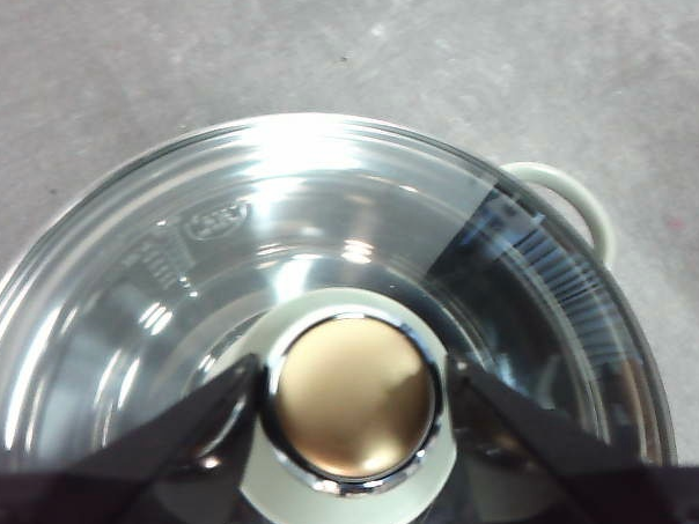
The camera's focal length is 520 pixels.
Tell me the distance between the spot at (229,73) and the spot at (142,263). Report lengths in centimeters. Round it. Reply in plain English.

The straight-line distance between the spot at (229,73) and the spot at (142,263) is 25 cm.

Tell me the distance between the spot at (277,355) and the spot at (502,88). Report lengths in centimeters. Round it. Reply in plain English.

The straight-line distance between the spot at (277,355) and the spot at (502,88) is 36 cm.

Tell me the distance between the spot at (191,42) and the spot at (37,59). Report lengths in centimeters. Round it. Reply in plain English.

The straight-line distance between the spot at (191,42) and the spot at (37,59) is 11 cm.

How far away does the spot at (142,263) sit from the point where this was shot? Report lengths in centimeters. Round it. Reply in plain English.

The spot at (142,263) lies at roughly 19 cm from the camera.

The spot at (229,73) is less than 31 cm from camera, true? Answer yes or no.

No.

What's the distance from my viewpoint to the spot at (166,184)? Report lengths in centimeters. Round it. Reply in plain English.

From the lens, the spot at (166,184) is about 19 cm away.

